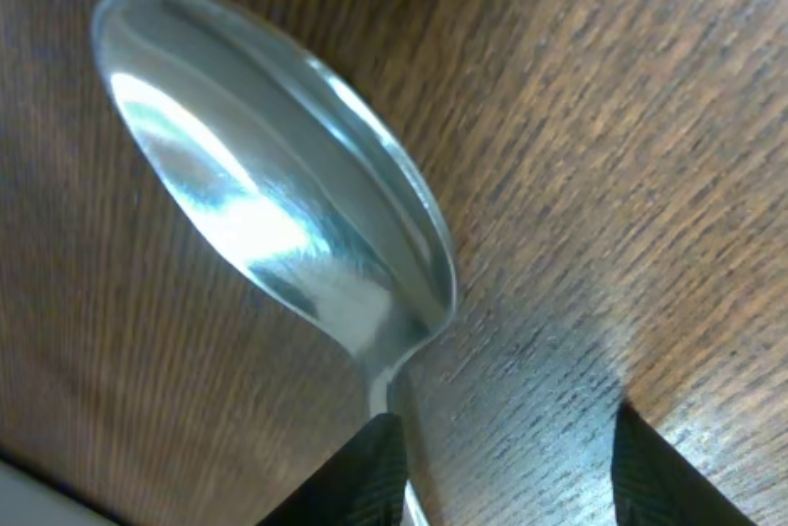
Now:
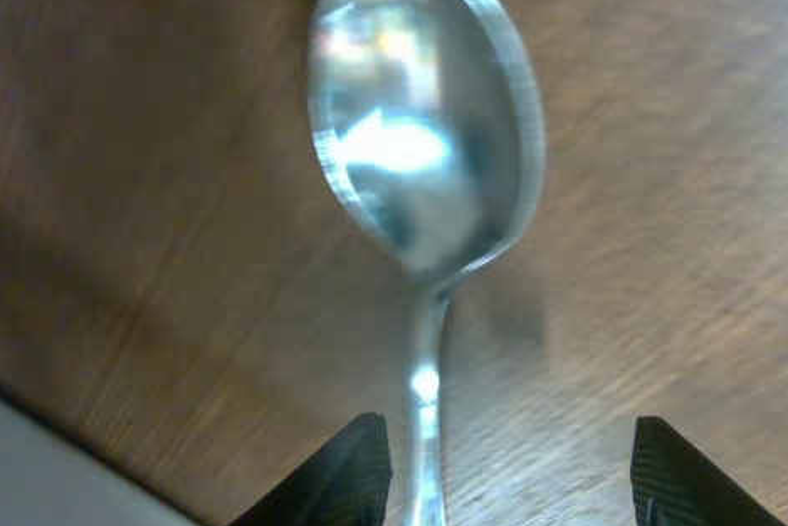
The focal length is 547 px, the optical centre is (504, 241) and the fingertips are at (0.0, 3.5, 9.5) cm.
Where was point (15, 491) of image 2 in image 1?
out of view
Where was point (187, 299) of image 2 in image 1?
[150, 384]
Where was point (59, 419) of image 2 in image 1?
[64, 481]
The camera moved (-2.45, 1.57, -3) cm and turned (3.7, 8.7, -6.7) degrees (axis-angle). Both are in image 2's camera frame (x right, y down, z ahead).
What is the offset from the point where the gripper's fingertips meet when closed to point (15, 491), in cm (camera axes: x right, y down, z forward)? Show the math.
Same point in image 1: out of view, so can't triangulate
Estimated depth ≈ 18.1 cm
Right of the camera ≈ -16.3 cm
Down from the camera ≈ 8.4 cm
From the fingertips = (right, down, depth) − fingertips = (-16.3, 8.4, 18.1) − (0.0, 3.5, 9.5) = (-16.3, 4.9, 8.6) cm
Between the fingers? no
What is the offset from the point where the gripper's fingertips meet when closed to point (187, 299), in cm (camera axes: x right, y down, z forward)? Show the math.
Same point in image 1: (150, 384)
Lens distortion: small
Without the rotation = (150, 384) rotated by (-3.7, -8.7, 6.7) degrees = (-10, 389)
Disparity in x = -10 − 187 = -197 px
Pixels from centre = -10 − 504 = -514 px
Depth = (focal length × move right − pixels from centre × move ahead) ÷ disparity = (547 × (-2.45) − (-514) × (-3)) ÷ (-197) = (-1340.15 − 1542) ÷ (-197) = -2882.15 ÷ (-197) = 14.6 cm
Right of the camera = (x − centre x) × depth ÷ focal length = (187 − 504) × 14.6 ÷ 547 = -8.5 cm
Down from the camera = (y − centre y) × depth ÷ focal length = (299 − 241) × 14.6 ÷ 547 = 1.5 cm
From the fingertips = (right, down, depth) − fingertips = (-8.5, 1.5, 14.6) − (0.0, 3.5, 9.5) = (-8.5, -2.0, 5.1) cm
Between the fingers? no
